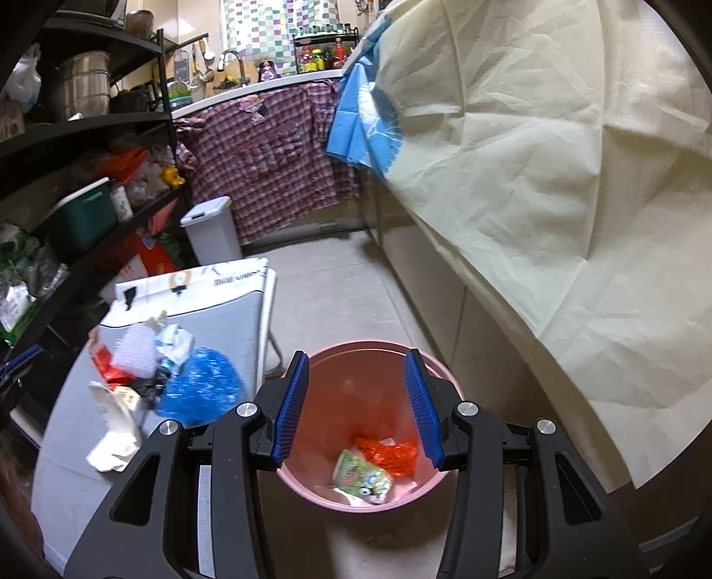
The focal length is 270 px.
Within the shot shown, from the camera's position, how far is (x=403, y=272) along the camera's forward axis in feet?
2.579

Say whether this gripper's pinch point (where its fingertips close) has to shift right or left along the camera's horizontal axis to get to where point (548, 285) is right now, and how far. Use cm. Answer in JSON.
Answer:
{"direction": "right", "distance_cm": 13.5}

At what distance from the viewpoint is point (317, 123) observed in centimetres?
99.1

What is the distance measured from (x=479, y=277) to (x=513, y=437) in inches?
8.05

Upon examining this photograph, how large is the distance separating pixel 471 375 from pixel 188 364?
1.446ft

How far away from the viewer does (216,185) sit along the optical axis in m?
1.088

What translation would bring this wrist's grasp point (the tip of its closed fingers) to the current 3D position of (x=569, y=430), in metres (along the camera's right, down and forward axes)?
(0.151, 0.062, 0.001)

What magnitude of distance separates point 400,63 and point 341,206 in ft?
3.374

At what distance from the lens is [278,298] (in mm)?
1010

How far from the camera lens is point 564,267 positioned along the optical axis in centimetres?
14.4

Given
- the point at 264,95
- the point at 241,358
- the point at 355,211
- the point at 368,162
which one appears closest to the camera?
the point at 241,358

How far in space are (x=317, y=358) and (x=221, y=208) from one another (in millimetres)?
892

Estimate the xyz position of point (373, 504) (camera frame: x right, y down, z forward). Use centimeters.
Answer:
(3.2, 39.5, 39.4)

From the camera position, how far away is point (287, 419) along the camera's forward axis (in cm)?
7.9

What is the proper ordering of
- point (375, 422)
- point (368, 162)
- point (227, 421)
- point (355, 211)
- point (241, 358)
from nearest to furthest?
point (227, 421) < point (241, 358) < point (375, 422) < point (368, 162) < point (355, 211)

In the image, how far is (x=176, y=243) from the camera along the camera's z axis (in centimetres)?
109.7

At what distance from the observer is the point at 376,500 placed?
38.5 cm

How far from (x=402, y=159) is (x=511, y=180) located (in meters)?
0.268

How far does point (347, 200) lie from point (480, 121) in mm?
1078

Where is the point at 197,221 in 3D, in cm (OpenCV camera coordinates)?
(-62.6, -27.8, 93.0)

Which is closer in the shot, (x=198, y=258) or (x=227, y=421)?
(x=227, y=421)

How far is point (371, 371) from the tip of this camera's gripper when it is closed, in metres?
0.306

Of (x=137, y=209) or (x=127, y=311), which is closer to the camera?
(x=127, y=311)

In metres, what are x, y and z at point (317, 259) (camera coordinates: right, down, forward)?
(-0.173, -0.145, 1.215)

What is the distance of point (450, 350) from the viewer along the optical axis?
0.527 meters

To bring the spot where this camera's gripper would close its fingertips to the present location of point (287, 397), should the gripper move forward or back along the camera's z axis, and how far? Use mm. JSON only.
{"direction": "back", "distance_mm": 43}

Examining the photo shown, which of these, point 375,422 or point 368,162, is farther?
point 368,162
